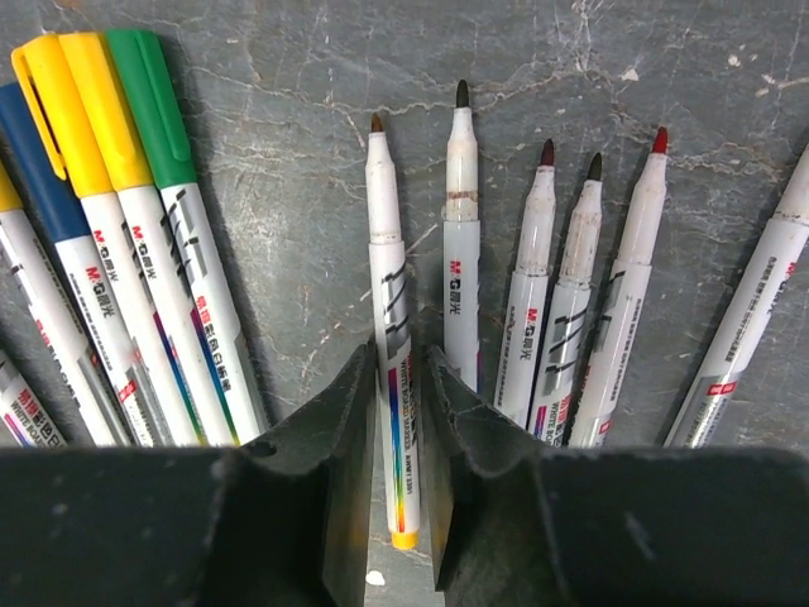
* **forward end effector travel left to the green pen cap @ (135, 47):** 4.7 cm
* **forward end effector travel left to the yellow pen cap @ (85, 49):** 4.6 cm
